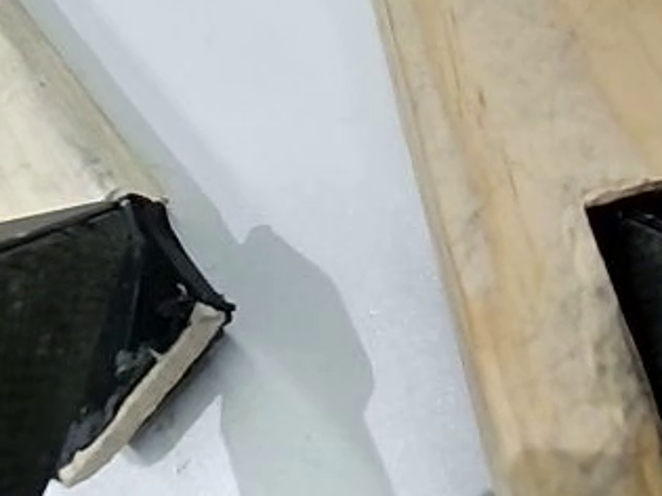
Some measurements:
As seen in the photo, which lies farther from the camera: the surface at (421, 288) or the surface at (51, 347)? the surface at (421, 288)
Find the depth of the surface at (555, 307). approximately 8.3cm
What's the distance between the surface at (421, 288) and the surface at (108, 400)? approximately 5.3cm
Find the depth of the surface at (476, 238). approximately 8.7cm
Looking at this photo, would you say the surface at (108, 400) is nearer to the camera than the surface at (316, 183)? yep
The surface at (288, 127) is how far from the camera? approximately 12.7cm
